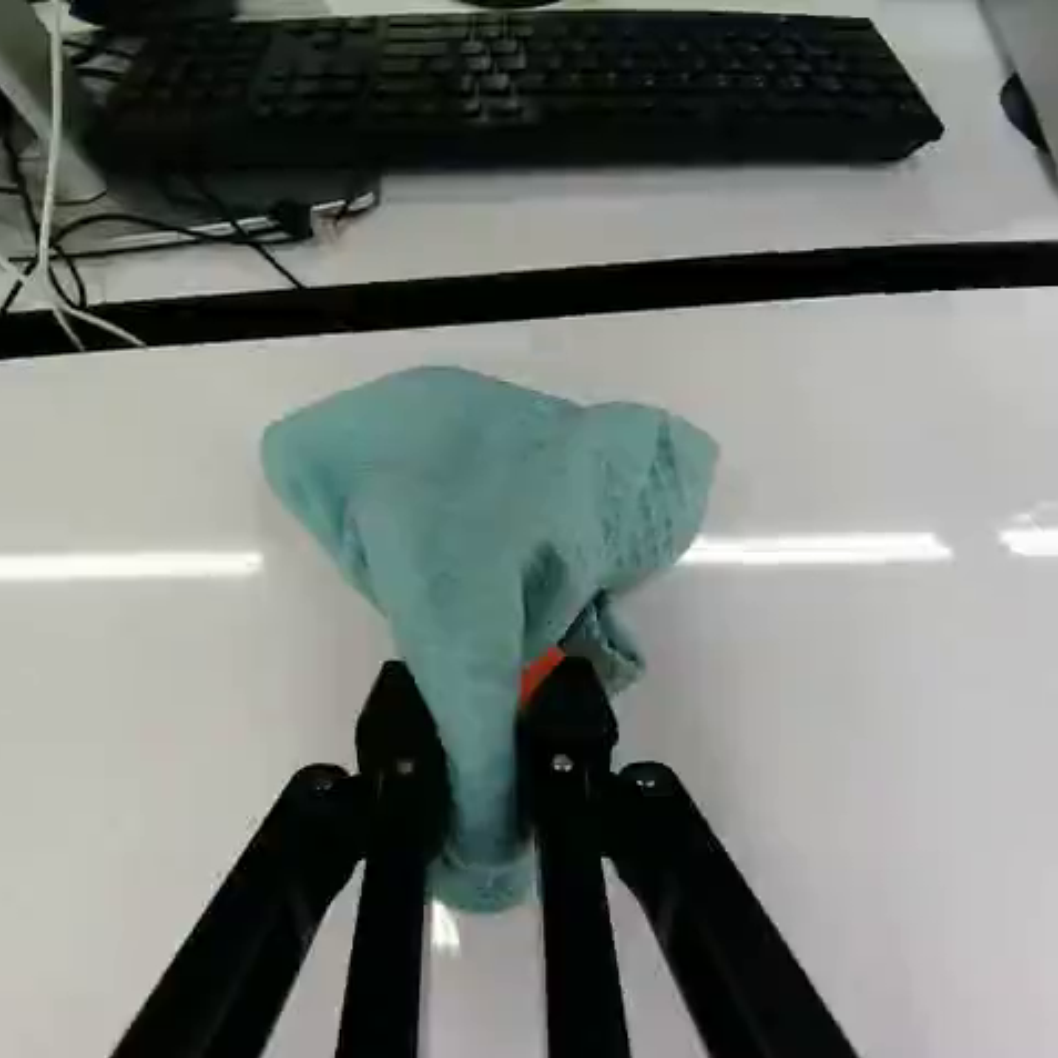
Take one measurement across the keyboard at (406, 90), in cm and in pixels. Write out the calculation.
Real size ≈ 43.1 cm
Edges: (107, 95), (912, 83)
Size in the image = √((912 - 107)² + (95 - 83)²) = 805 px
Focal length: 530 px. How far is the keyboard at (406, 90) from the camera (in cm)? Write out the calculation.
Distance from the camera = focal length × real size / size in the image = 530 × 43.1 / 805 = 28.4 cm
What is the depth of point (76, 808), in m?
0.199
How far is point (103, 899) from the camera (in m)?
0.188
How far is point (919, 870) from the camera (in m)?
0.178
